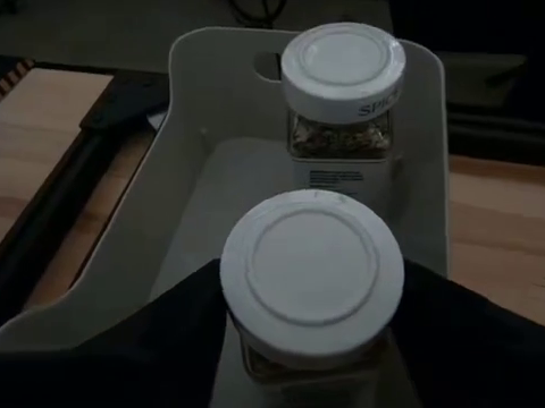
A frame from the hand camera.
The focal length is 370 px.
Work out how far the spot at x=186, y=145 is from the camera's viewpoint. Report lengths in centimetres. 23.6 cm
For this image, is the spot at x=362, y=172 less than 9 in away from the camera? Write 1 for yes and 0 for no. 1
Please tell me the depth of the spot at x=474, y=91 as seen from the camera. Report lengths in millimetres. 1557 mm
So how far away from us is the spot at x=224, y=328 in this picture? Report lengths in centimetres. 9.6 cm
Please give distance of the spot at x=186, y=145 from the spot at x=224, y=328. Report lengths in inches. 6.4 in
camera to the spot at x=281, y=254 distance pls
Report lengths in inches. 3.5 in
